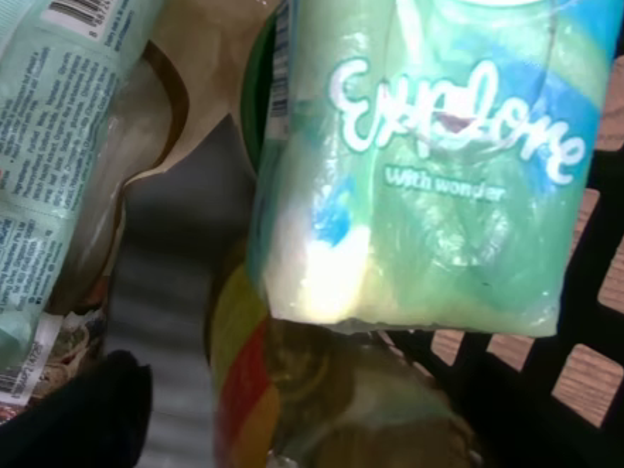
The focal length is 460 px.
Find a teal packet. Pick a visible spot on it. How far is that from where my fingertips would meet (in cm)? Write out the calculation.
Where the fingertips would meet: pixel (285, 376), depth ≈ 9.5 cm
Teal packet: pixel (445, 58), depth ≈ 6.4 cm
Forward = object depth - fingertip depth = 6.4 - 9.5 = -3.1 cm
Right of the fingertips ≈ 2.3 cm
Down from the fingertips ≈ -5.5 cm
Total distance = sqrt(forward^2 + right^2 + down^2) = sqrt((-3.1)^2 + 2.3^2 + (-5.5)^2) = 6.7 cm
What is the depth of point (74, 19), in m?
0.122
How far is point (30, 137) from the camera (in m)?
0.118
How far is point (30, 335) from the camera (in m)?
0.119
